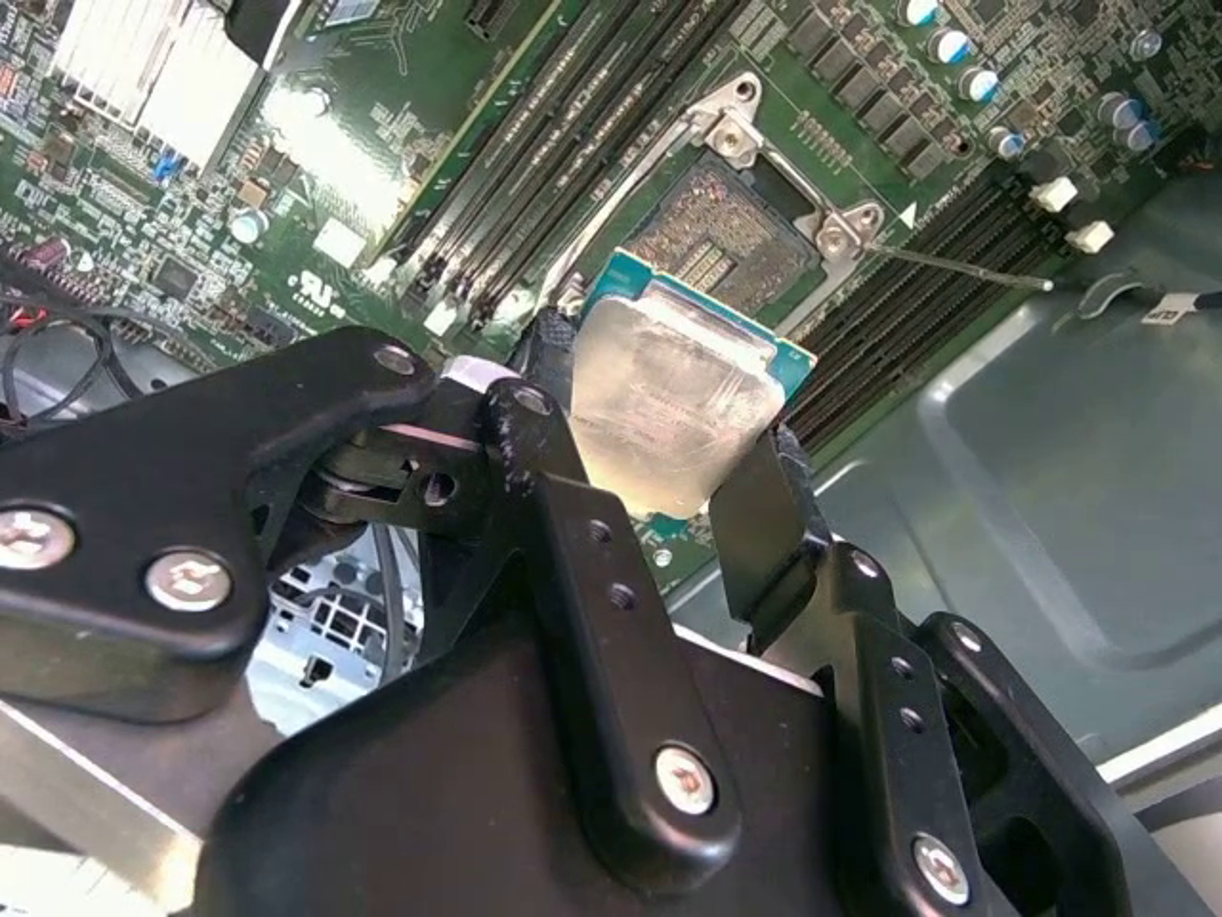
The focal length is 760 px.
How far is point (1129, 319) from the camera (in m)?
0.223
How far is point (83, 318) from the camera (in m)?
0.250
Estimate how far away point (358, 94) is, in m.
0.217
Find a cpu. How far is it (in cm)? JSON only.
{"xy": [673, 394], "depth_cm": 14.4}
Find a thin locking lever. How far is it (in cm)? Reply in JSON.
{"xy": [955, 266], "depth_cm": 24.4}
